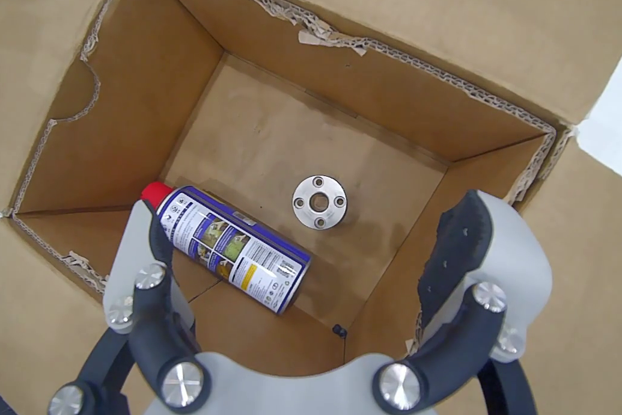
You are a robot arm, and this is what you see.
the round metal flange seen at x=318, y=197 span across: 58 mm
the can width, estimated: 62 mm
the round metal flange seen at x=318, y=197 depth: 305 mm
